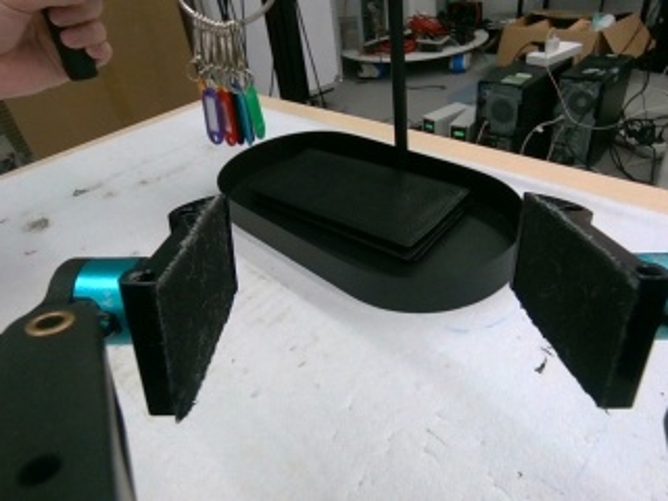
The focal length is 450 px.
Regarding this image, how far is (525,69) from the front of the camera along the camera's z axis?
1.549 m

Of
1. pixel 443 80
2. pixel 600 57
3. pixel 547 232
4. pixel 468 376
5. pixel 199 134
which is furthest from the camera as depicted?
pixel 443 80

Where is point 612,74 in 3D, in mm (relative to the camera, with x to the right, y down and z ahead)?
(925, -585, 1485)

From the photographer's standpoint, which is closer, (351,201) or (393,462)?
(393,462)

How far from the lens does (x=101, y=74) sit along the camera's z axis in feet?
5.565

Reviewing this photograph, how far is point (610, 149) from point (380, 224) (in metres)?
1.754

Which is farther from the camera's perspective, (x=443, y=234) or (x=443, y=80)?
(x=443, y=80)

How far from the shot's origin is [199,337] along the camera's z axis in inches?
3.59

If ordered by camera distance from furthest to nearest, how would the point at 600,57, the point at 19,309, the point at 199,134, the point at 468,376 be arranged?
the point at 600,57, the point at 199,134, the point at 19,309, the point at 468,376

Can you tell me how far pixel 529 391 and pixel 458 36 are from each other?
304.3cm

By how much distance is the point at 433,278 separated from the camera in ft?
0.909

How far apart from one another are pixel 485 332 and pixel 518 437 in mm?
69

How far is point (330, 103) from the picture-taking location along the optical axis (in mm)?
2578

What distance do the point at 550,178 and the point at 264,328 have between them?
0.307 meters

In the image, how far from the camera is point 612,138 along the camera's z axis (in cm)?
171.0

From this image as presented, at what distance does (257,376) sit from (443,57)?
9.996 feet

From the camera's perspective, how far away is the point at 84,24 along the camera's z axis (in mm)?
349

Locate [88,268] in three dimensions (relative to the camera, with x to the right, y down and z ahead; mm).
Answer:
(-47, 3, 88)

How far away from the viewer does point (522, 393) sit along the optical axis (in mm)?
239

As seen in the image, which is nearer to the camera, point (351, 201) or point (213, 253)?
point (213, 253)

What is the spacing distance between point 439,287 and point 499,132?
1.456m

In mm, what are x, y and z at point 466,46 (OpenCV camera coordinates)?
(819, -1257, 2781)

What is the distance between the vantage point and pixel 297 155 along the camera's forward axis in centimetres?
49.7
